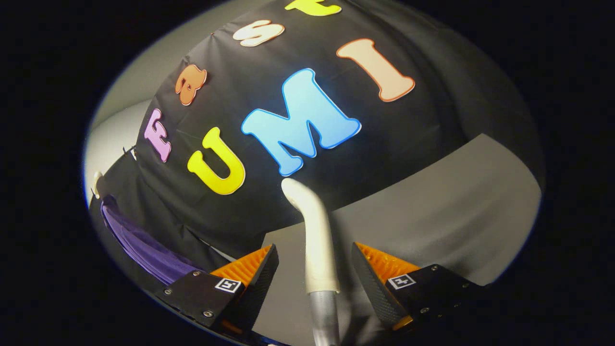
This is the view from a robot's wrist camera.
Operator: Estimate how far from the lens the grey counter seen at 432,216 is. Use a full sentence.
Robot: From the lens, the grey counter seen at 432,216 is about 0.143 metres away.
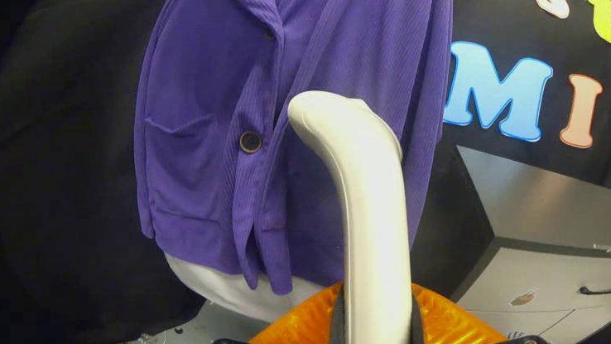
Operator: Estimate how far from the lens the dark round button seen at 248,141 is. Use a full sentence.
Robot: From the lens, the dark round button seen at 248,141 is about 0.248 metres away.
